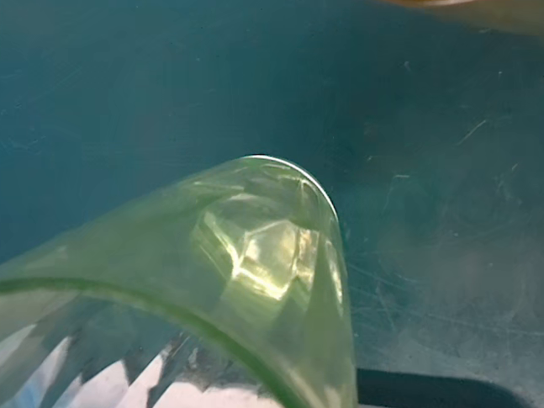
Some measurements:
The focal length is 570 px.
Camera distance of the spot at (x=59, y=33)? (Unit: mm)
Depth: 382 millimeters.
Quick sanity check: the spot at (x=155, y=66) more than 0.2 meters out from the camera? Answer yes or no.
Yes
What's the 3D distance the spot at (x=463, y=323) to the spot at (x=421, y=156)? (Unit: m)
It's about 0.068 meters.
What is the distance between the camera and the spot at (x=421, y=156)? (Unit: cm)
About 23.9 centimeters.
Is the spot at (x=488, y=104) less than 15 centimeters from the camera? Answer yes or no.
No
